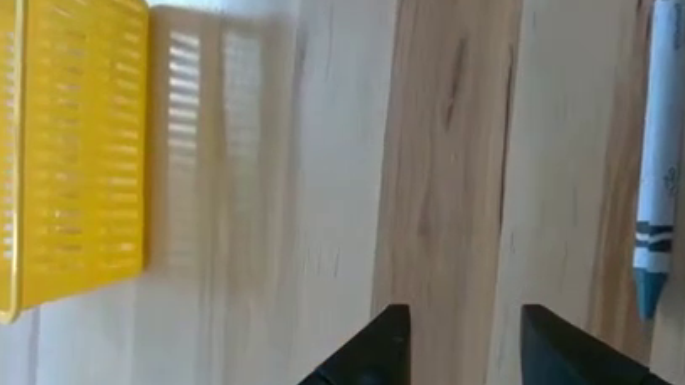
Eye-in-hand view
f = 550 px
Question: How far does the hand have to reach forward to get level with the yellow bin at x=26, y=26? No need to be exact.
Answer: roughly 11 cm

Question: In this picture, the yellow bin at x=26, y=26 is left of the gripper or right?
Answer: left

